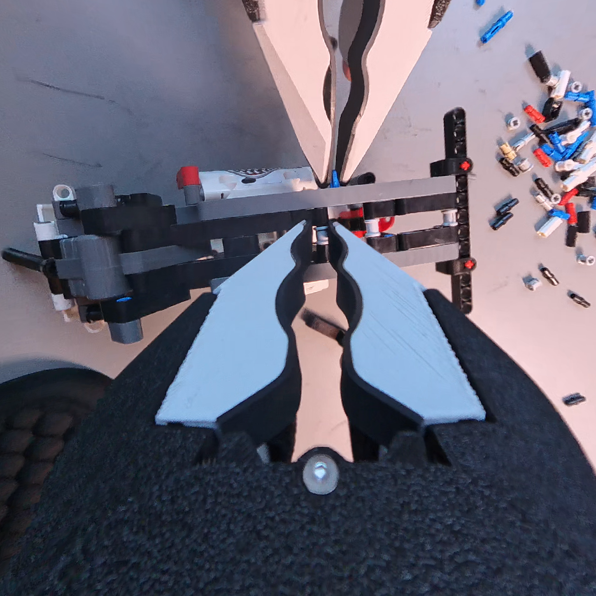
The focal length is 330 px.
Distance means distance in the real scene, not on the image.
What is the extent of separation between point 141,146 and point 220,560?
0.674 feet

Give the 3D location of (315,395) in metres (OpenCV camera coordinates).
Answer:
(0.014, 0.066, 0.242)

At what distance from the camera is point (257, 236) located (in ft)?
0.478

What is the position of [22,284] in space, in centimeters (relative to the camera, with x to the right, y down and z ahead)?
(-15.8, -1.0, 20.6)

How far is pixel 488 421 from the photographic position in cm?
6.4

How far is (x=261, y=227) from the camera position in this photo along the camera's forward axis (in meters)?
0.143

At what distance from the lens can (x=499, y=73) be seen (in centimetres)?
19.5

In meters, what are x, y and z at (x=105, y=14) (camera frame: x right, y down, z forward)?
(-0.104, -0.156, 0.173)

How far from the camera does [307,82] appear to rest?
0.108 metres

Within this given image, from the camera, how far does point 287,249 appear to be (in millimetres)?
114

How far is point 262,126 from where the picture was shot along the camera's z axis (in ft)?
0.636

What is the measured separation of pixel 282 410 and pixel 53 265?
0.402 feet

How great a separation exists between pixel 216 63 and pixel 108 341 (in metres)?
0.180

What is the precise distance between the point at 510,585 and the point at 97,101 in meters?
0.246

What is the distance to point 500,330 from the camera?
0.795 ft

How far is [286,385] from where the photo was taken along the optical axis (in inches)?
2.89

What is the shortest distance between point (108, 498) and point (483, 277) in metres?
0.243

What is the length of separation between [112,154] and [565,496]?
0.767 ft
